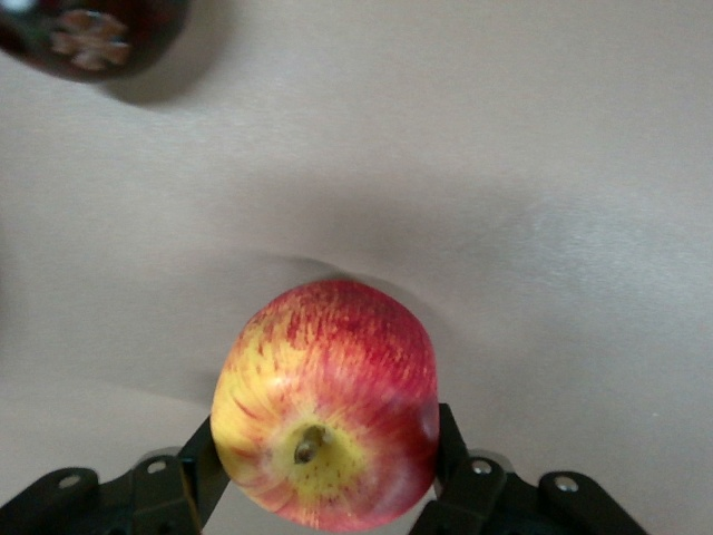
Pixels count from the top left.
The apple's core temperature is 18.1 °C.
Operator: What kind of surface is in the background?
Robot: A plain, pale grey surface
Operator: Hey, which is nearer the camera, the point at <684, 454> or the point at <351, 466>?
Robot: the point at <351, 466>
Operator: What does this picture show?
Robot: It shows a red and yellow apple between the black fingers of a gripper, over a plain light grey surface, with part of a dark decorated object in a corner.
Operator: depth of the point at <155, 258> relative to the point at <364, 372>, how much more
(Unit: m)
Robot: 0.051 m
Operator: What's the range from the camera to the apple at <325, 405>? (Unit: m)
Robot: 0.110 m
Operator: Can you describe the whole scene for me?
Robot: A red and yellow apple is held between two black gripper fingers, with its stem facing the camera. Behind it is a plain pale grey surface with soft shadows. In the top left corner, part of a dark, shiny rounded object with a flower-like decoration is visible.
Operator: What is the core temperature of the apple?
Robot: The apple's core temperature is 18.1 °C.
